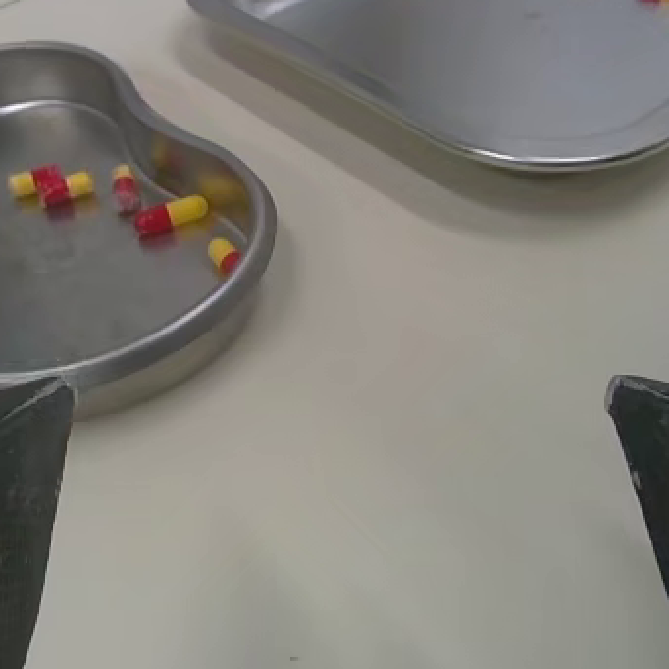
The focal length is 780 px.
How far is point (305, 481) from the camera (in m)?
0.18
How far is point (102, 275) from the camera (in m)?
0.22
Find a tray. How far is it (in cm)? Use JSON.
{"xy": [626, 71], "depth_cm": 27.6}
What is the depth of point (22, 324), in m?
0.21
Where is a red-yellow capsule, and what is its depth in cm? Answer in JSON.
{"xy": [155, 220], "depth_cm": 23.3}
